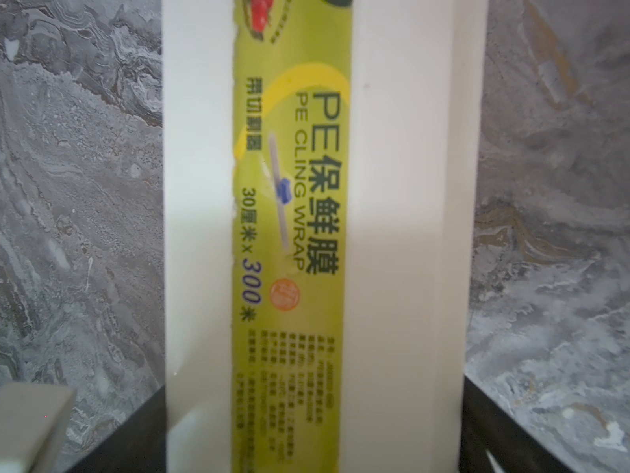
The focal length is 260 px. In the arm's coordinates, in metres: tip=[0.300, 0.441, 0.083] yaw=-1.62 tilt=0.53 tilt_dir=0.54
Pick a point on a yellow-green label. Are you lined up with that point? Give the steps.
Yellow-green label: pixel (291, 117)
Where the gripper would land: (321, 384)
Gap right in the image ≈ 0.003 m
Gap up in the image ≈ 0.076 m
Image right, in the arm's axes = (cos(yaw), sin(yaw)) = (cos(-1.62), sin(-1.62)) = (-0.049, -0.999)
Image up, in the arm's axes = (-sin(yaw), cos(yaw)) = (0.999, -0.049)
Move = gap right × image right + gap up × image up = 0.003 × (-0.049, -0.999) + 0.076 × (0.999, -0.049) = (0.076, -0.007) m
Target = tip + move = (0.300, 0.441) + (0.076, -0.007) = (0.376, 0.434) m
Distance to move = √(0.076² + (-0.007)²) = 0.076 m
Lined up (within 0.02 m)? 0.076 ≥ 0.02, so no
